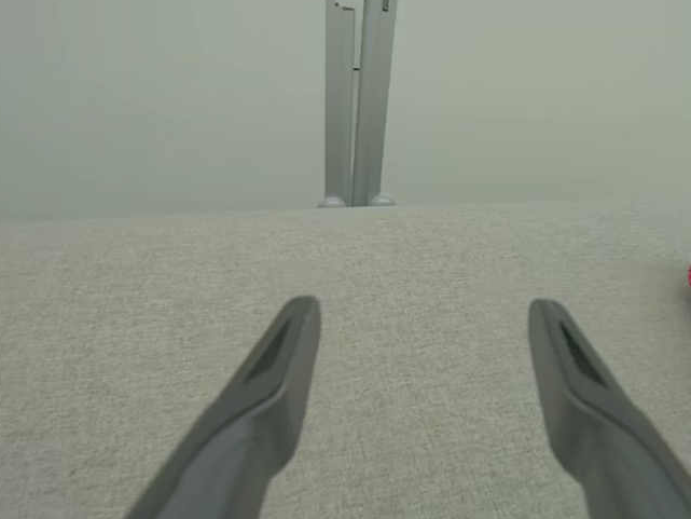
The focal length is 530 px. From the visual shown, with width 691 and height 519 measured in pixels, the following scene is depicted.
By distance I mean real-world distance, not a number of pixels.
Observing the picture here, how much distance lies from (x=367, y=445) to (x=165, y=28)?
529 millimetres

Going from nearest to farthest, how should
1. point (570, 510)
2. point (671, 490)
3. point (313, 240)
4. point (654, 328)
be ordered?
point (671, 490), point (570, 510), point (654, 328), point (313, 240)

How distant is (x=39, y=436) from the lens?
201mm

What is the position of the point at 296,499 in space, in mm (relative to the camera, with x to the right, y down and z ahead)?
(-16, 83, 179)

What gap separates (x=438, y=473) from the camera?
187 mm

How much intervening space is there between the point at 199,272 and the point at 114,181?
41.0 centimetres

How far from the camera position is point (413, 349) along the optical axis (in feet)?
0.804

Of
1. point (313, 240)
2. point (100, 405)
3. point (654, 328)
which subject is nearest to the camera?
point (100, 405)

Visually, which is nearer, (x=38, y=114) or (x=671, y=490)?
(x=671, y=490)

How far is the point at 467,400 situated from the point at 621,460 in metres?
0.156

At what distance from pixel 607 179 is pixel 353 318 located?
65.5cm

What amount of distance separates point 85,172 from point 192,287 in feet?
1.413

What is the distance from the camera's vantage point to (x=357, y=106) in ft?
2.141

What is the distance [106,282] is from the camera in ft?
0.956

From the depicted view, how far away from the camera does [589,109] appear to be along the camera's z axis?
0.702 m

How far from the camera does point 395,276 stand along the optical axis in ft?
0.986

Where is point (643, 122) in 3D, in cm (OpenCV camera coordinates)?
(43.2, -20.1, 72.4)

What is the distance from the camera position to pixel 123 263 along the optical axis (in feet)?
1.013

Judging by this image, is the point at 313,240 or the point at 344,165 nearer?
the point at 313,240

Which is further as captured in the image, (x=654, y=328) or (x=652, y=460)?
(x=654, y=328)

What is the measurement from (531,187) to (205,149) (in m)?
0.450

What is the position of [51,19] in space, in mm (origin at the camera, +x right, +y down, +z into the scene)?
(-291, -238, 560)

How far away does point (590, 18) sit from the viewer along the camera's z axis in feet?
2.096
